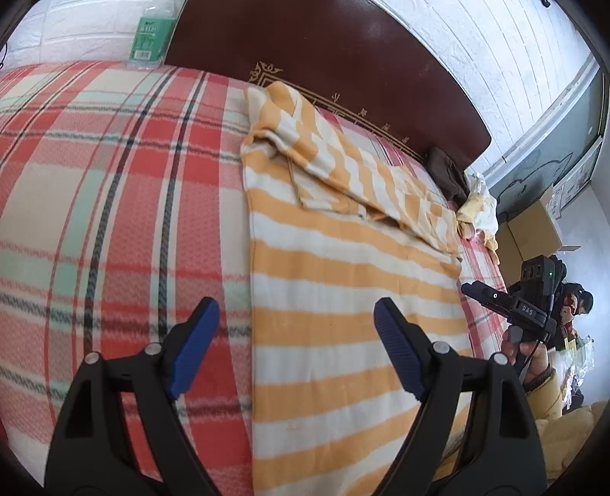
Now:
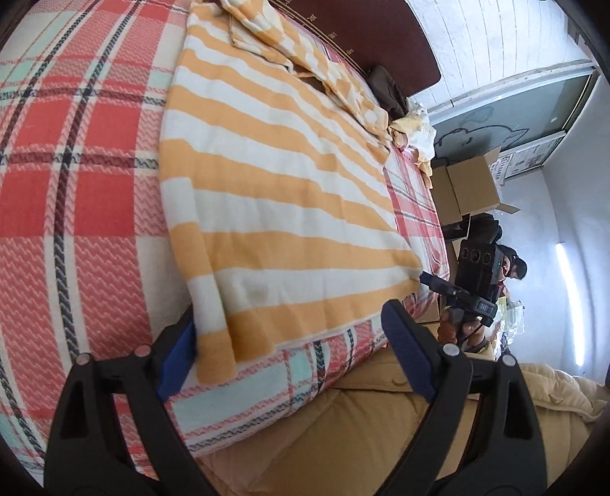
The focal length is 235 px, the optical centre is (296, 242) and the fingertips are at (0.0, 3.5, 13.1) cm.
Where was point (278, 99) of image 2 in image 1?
[359, 273]
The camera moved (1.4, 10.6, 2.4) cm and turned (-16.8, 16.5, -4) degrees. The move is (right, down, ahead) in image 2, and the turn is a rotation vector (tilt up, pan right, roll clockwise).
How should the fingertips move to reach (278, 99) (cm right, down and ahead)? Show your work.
In image 1: (359, 273)
Lens distortion: too large to triangulate
Depth by eye ≈ 20.0 cm
Right of the camera ≈ -1.8 cm
Down from the camera ≈ -14.0 cm
From the fingertips = (right, down, depth) − fingertips = (-1.8, -14.0, 20.0) − (0.0, 3.5, 13.1) = (-1.8, -17.5, 6.9) cm
Between the fingers? no
